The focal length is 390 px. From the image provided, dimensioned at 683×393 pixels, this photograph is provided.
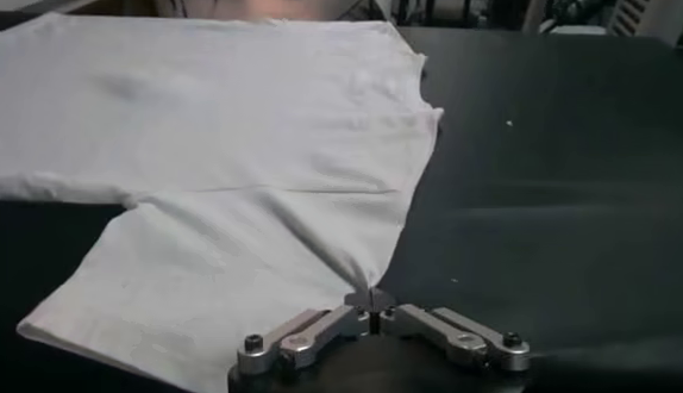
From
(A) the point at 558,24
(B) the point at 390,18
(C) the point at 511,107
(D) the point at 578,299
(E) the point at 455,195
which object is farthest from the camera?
(B) the point at 390,18

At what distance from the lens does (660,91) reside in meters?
0.461

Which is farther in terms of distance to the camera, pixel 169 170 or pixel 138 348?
pixel 169 170

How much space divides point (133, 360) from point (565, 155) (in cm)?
36.8

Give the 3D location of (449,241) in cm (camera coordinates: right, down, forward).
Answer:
(7.5, 3.1, 27.0)

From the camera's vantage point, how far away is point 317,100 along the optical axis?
429 mm

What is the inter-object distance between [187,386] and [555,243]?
0.245 meters

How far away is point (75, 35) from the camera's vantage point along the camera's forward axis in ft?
1.946

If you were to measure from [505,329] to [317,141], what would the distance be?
0.227 m

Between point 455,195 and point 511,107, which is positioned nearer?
point 455,195

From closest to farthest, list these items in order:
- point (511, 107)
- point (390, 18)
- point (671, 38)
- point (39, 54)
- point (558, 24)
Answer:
point (511, 107) < point (39, 54) < point (671, 38) < point (558, 24) < point (390, 18)

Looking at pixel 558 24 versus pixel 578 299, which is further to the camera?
pixel 558 24

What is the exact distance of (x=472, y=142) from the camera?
14.61 inches

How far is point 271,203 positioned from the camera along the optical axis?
0.289 m

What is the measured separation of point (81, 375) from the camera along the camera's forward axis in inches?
7.87

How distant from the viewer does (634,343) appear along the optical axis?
0.679ft

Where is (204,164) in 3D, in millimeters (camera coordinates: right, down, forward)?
(-117, -27, 335)

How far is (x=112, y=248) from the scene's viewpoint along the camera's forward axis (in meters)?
0.253

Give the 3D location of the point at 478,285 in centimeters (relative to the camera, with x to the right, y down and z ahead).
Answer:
(8.6, 5.5, 24.0)

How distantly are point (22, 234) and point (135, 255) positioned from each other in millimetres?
99

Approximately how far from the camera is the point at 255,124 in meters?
0.391

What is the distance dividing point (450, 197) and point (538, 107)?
202 mm

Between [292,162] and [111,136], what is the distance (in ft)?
0.593
